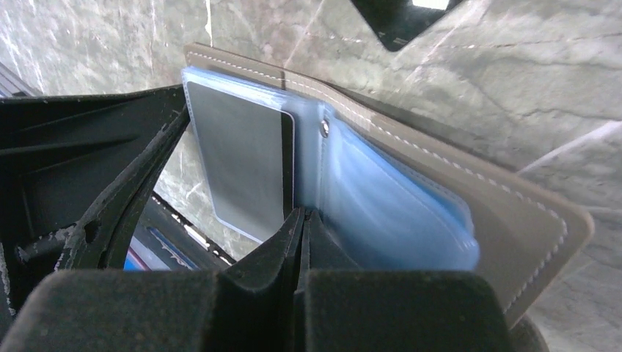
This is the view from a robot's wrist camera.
[request] Where along the depth axis is the taupe card holder near (513, 213), counting from the camera (centimeters)? Leave out the unit.
[reply] 9.1
[request] Find the depth of point (17, 73). (Unit: centimeters) Leave out the unit.
[reply] 35.7
[request] For my depth test, please say which of point (251, 202) and point (122, 144) is the farther object.
[reply] point (251, 202)
[request] Find the depth of point (482, 142). (Unit: centimeters) Leave out the unit.
[reply] 9.0
[request] distance camera point (598, 169)
(Unit: centimeters) Leave out the unit.
[reply] 7.7
[request] Has point (361, 208) got more than 9 centimeters of space between it and the camera?
[reply] yes
[request] 7 centimeters: is point (464, 215) farther than that from the camera?
[reply] yes
